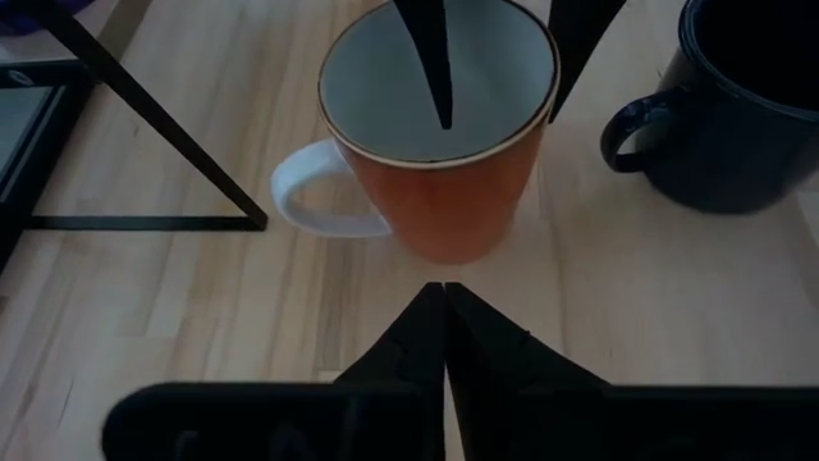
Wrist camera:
- In a mirror-image copy of this picture, where would the handle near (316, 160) be relative to the mug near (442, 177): right or left?
- right
- Suppose a light puff of air blows the handle slightly toward the camera's left. Do the handle and the mug end up further apart or closer together?
- further apart
